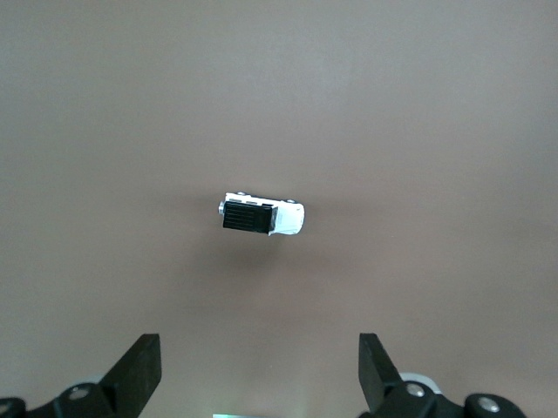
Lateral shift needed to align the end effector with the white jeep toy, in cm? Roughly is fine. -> Left by 4 centimetres
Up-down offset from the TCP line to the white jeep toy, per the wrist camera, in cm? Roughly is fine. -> Up by 4 centimetres
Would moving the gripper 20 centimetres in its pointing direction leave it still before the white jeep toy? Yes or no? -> Yes
